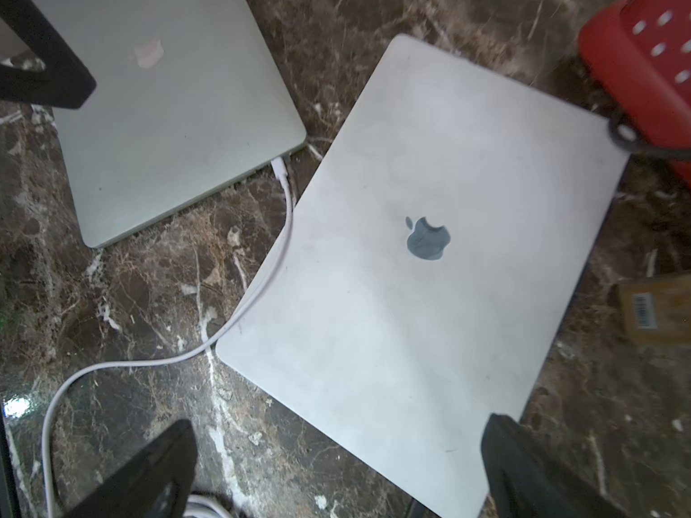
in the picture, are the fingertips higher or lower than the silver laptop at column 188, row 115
The fingertips are lower in the picture.

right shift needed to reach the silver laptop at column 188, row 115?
No

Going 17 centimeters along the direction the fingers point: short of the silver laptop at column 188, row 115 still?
Yes

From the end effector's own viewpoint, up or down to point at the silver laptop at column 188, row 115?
Nudge it up.

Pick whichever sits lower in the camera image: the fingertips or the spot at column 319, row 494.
In the camera image, the spot at column 319, row 494 appears lower than the fingertips.

